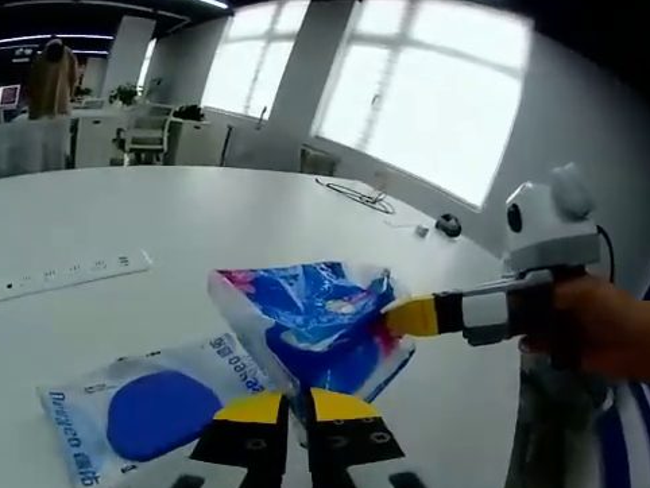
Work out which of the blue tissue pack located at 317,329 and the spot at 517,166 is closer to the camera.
The blue tissue pack located at 317,329.

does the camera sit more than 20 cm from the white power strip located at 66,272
Yes.

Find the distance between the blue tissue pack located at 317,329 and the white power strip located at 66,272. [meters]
0.380 m.

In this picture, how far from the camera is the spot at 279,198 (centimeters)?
90.0 cm.

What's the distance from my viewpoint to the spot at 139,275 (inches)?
13.5 in.

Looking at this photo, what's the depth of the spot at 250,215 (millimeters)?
686 mm.

